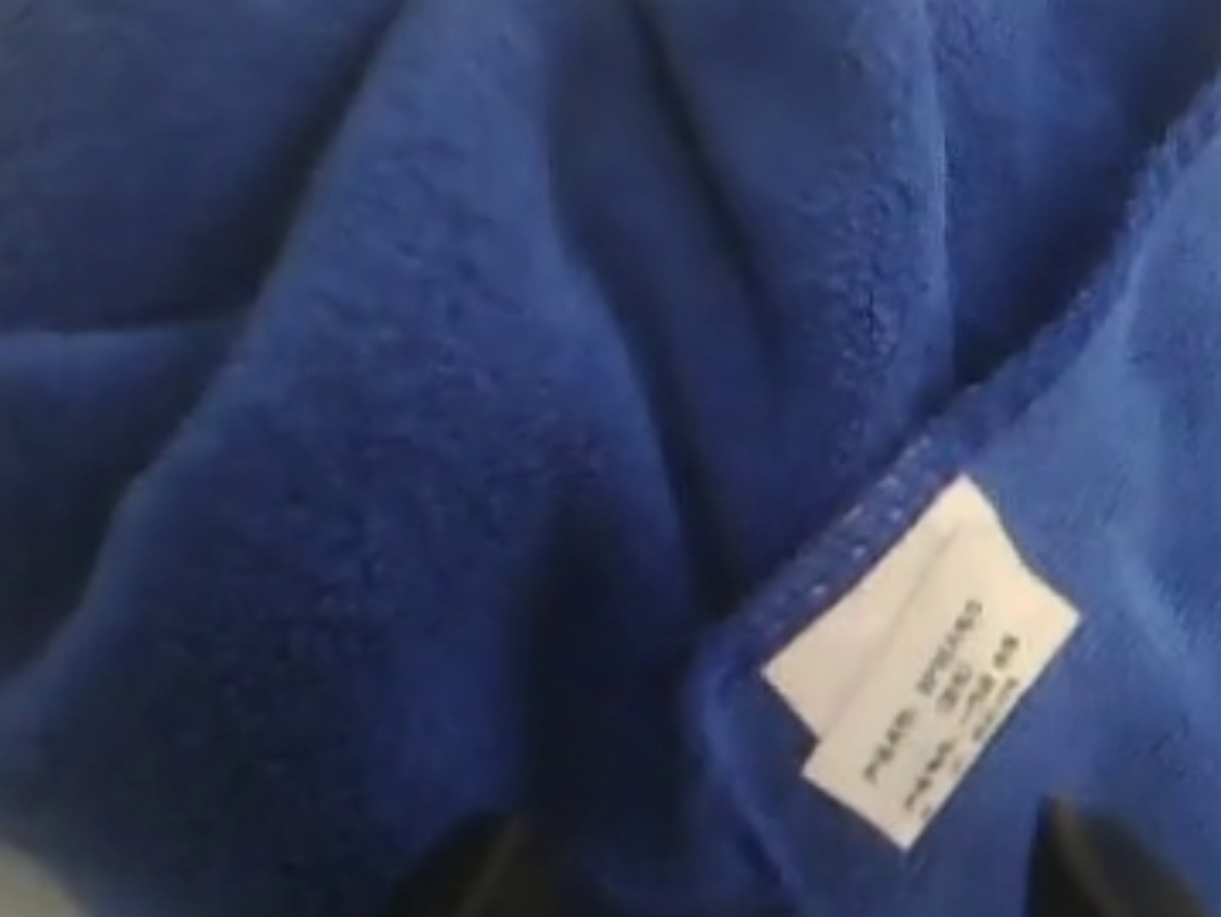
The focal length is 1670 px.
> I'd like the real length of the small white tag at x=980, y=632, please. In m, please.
0.028 metres
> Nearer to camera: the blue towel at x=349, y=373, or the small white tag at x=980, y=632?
the blue towel
